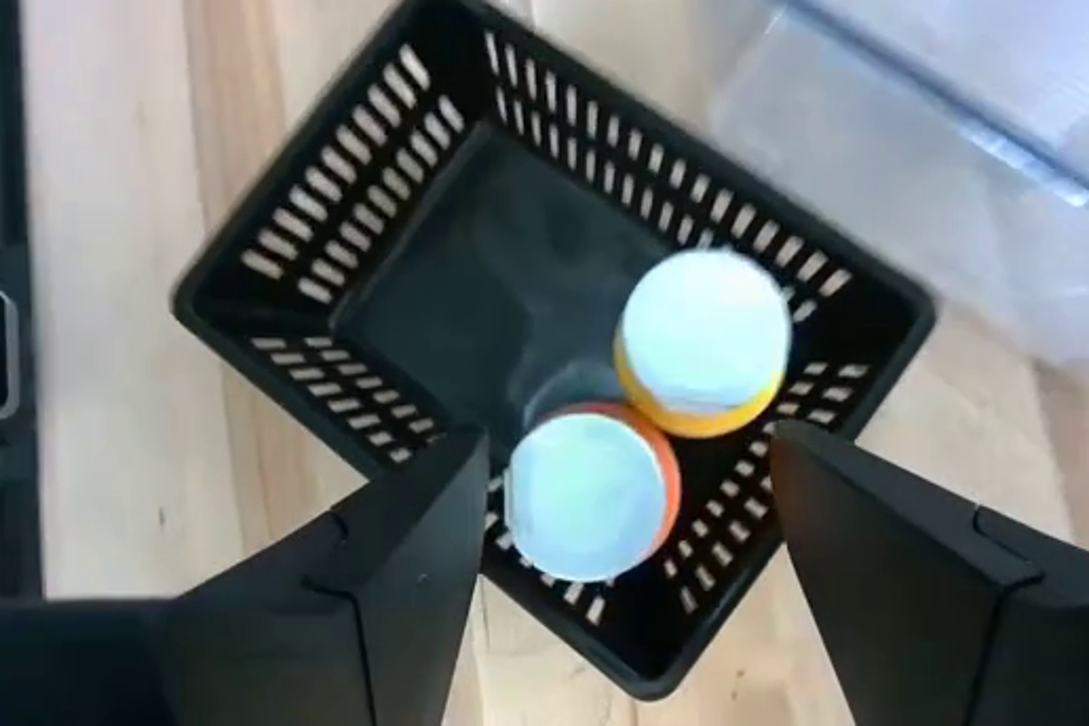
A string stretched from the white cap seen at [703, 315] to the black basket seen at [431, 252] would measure 133 millimetres.
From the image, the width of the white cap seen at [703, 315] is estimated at 27 millimetres.
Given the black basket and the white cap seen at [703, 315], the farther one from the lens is the black basket.
